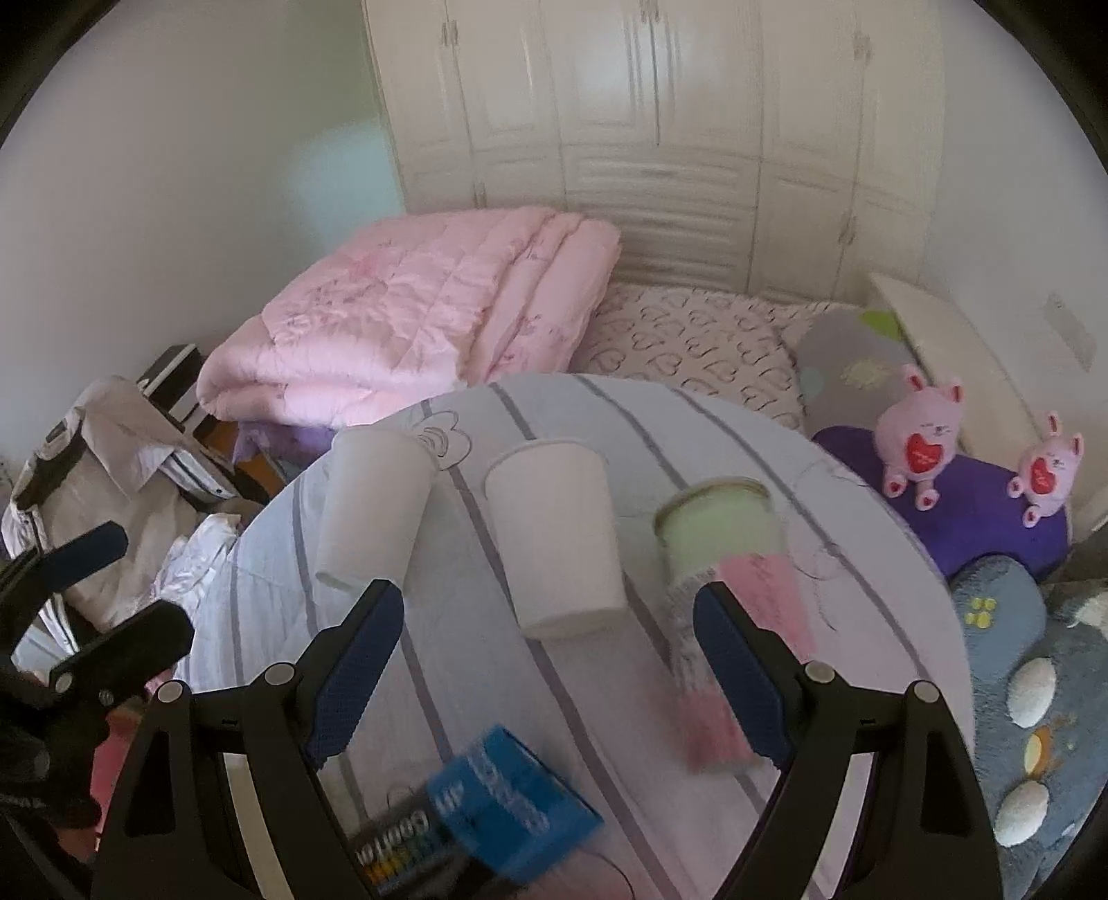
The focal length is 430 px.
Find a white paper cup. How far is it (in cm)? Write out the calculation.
Pixel: (548, 495)
Edge pixels: (499, 548), (614, 527)
Apparent size = √((614 - 499)² + (548 - 527)²) = 117 px
True size ≈ 5.7 cm
Distance from the camera = focal length · true size / apparent size = 430 · 5.7 / 117 = 20.9 cm
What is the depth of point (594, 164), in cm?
135.7
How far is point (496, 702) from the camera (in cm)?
19.6
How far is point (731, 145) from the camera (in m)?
1.117
